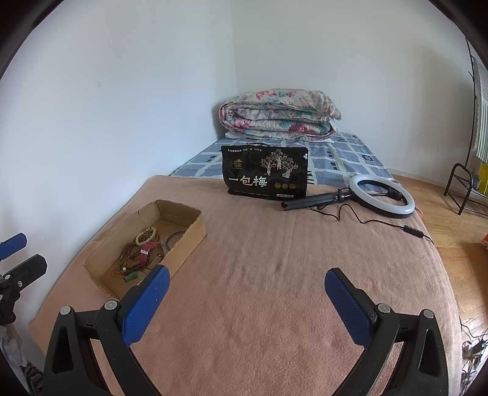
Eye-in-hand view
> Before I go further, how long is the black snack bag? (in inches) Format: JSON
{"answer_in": 9}
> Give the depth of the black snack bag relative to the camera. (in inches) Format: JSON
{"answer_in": 19}
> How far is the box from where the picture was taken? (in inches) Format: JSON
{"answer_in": 18}
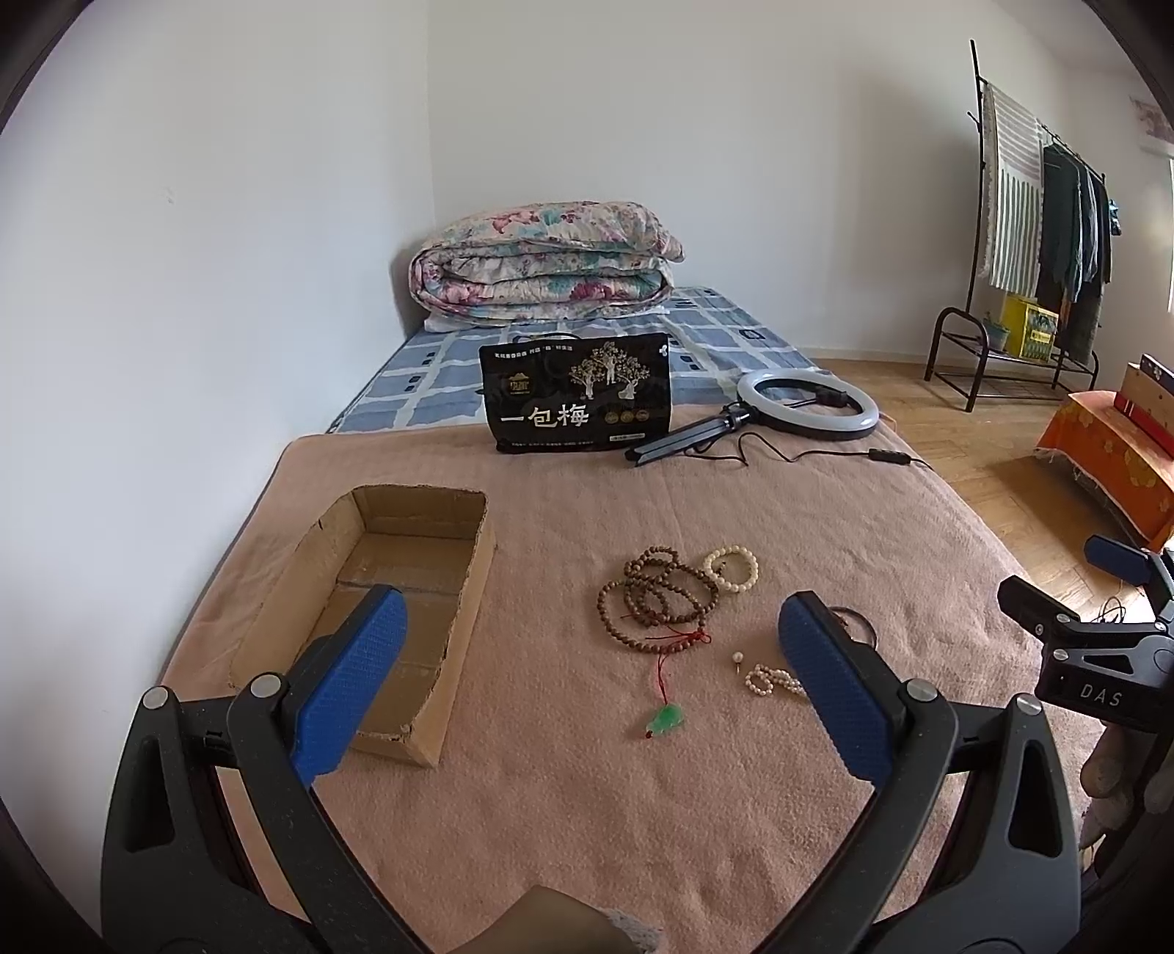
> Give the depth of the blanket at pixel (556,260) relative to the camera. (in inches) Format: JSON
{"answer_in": 44}
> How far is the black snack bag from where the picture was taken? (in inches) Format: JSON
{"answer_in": 22}
